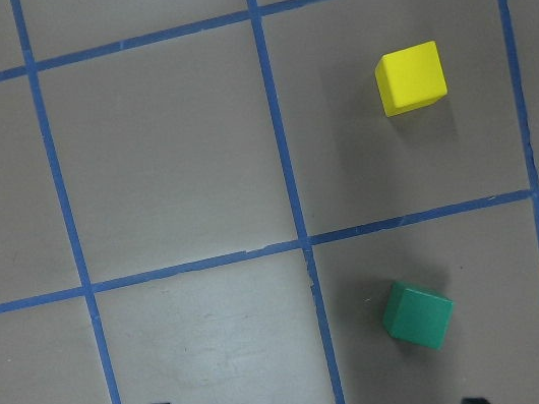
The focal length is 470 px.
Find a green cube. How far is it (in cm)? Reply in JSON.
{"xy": [417, 313], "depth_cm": 45.4}
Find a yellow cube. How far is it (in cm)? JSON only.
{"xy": [410, 77], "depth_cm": 43.0}
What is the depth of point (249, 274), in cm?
49.9
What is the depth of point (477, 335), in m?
0.496
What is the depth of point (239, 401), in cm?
51.2
